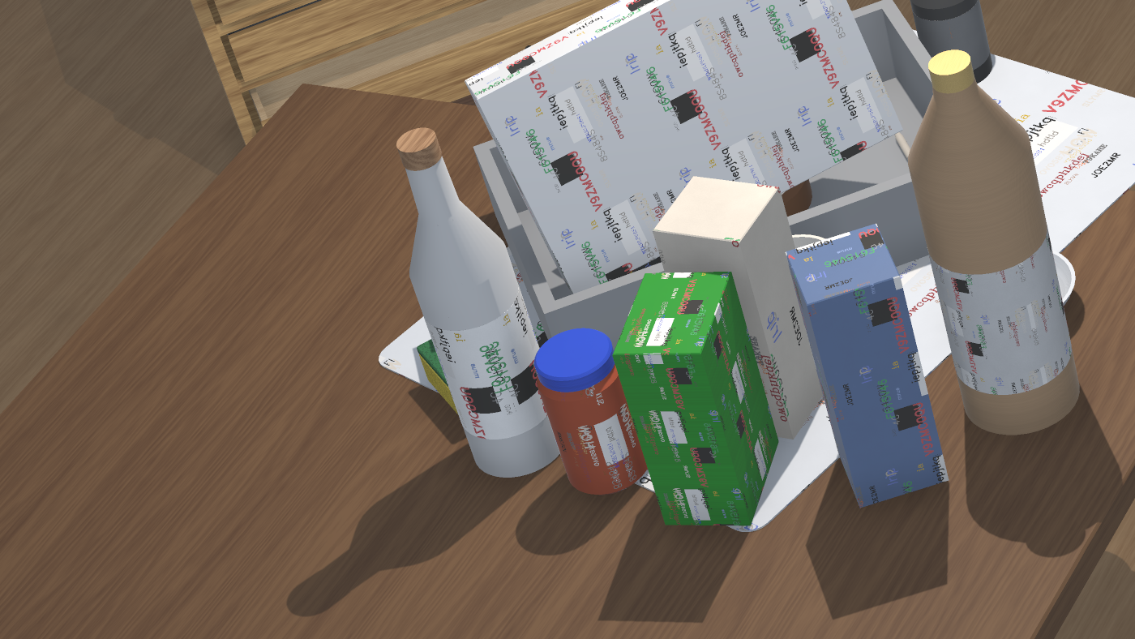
**Question:** What's the 3D distance the box at pixel [696, 398] to the bottle at pixel [475, 319]?
**Answer:** about 0.19 m

**Question:** Distance of the jar at pixel [588, 412] relative to the spot at [1047, 157]?
**Answer:** about 0.50 m

**Question:** Where along the depth axis is the box at pixel [696, 398], counting from the camera?
**Answer:** about 2.36 m

**Question:** What distance separates the bottle at pixel [475, 319] from the camera?
**Answer:** about 2.45 m

**Question:** Estimate the real-world distance between the spot at [614, 486] and the spot at [743, 323].
**Answer:** about 0.17 m

**Question:** Estimate the camera's range to the jar at pixel [588, 412].
**Answer:** about 2.45 m

